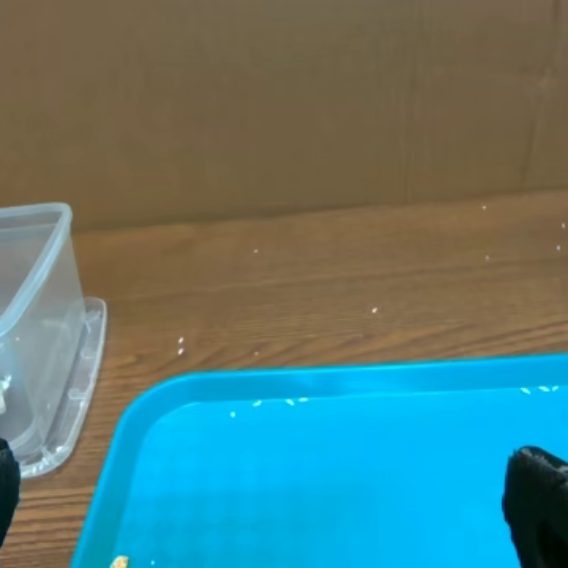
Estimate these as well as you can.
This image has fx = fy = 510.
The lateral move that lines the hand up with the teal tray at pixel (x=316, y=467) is 0.030 m right.
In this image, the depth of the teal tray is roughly 0.295 m.
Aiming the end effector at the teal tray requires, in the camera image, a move down.
